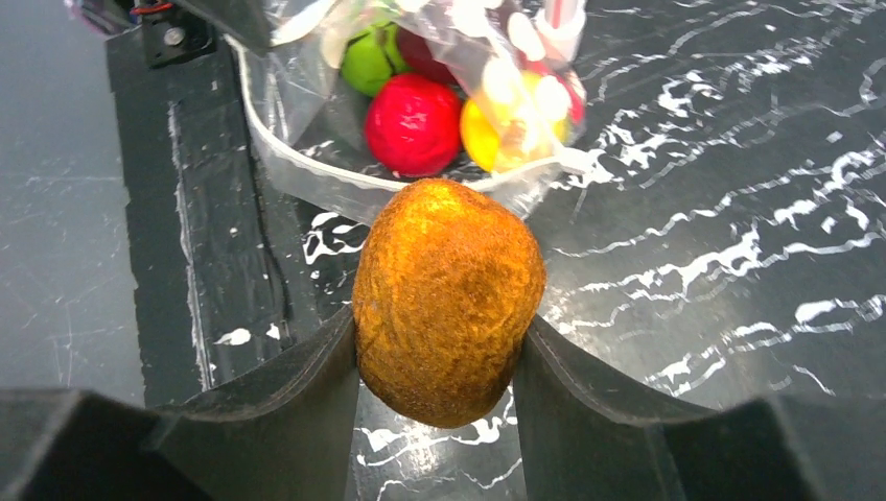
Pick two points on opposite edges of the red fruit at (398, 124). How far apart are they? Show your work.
Actual span ≈ 6.5 cm
Endpoints: (366, 124), (458, 126)
Span in the image = √((458 - 366)² + (126 - 124)²) = 92 px
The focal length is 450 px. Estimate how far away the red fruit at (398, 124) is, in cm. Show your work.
Depth = focal length · actual span / span in the image = 450 · 6.5 / 92 = 31.8 cm
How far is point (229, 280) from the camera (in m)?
0.376
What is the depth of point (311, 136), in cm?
39.4
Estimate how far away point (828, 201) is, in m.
0.322
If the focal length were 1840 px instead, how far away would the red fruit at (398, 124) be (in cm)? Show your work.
Depth = focal length · actual span / span in the image = 1840 · 6.5 / 92 = 130.0 cm
